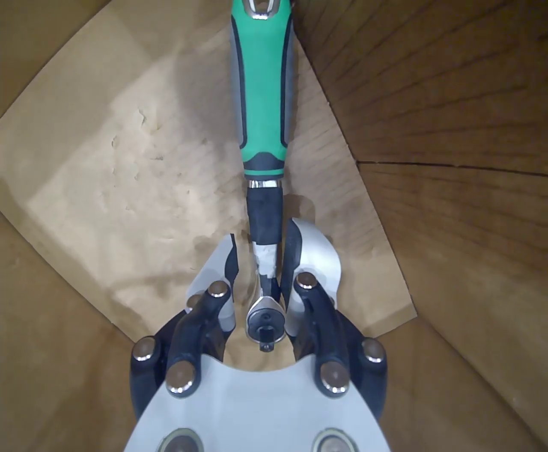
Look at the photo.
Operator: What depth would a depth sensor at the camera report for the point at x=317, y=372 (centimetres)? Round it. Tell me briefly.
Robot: The camera depth at the point at x=317, y=372 is 6 cm.
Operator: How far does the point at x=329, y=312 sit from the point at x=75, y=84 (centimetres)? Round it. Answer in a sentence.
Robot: The point at x=75, y=84 and the point at x=329, y=312 sit about 18 cm from each other.
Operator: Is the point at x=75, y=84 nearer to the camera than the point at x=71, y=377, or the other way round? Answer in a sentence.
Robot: Depth-wise, of the point at x=71, y=377 and the point at x=75, y=84, the nearer is the point at x=75, y=84.
